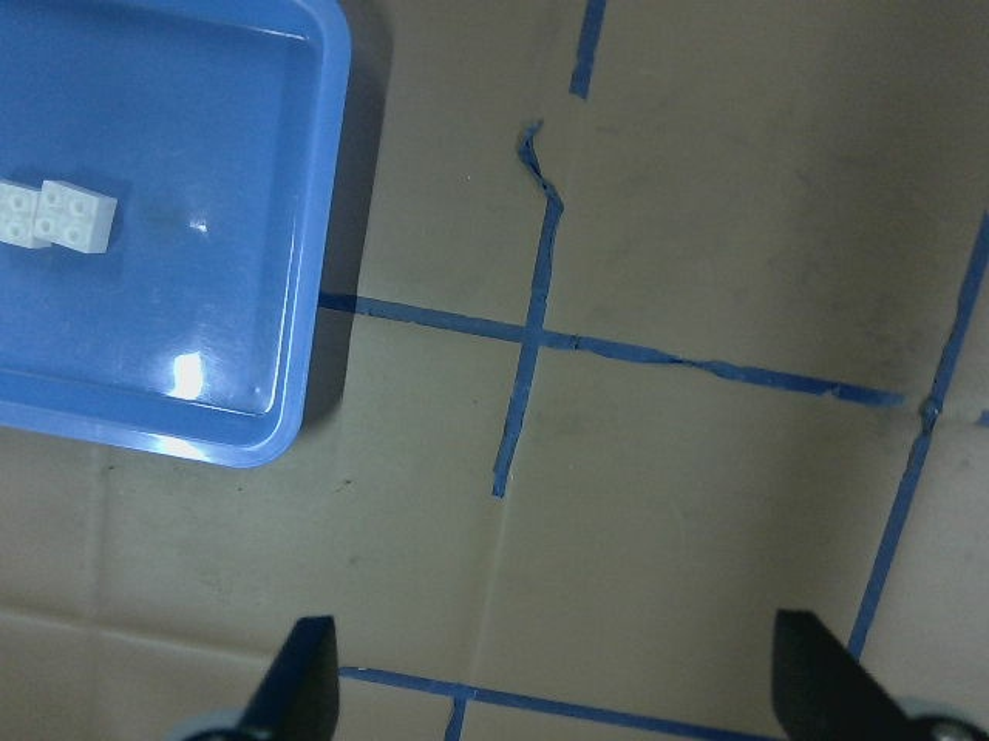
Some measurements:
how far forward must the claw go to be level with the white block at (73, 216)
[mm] ~247 millimeters
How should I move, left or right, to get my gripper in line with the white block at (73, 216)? Left
